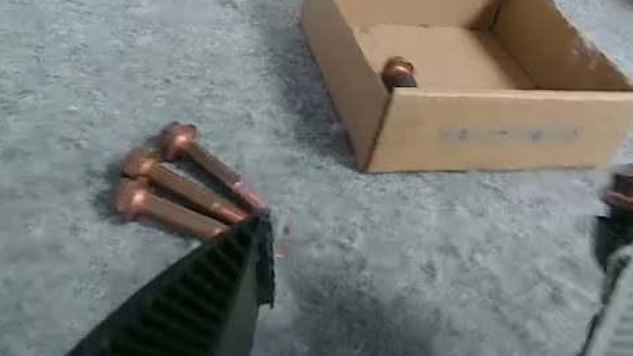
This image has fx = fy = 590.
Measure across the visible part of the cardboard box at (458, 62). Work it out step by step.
Physical size ≈ 17.1 cm
Edges: (317, 62), (609, 62)
Apparent size = 609 - 317 = 292 px
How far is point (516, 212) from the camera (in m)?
0.306
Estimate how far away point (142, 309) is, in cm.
9.7
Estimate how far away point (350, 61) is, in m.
0.322
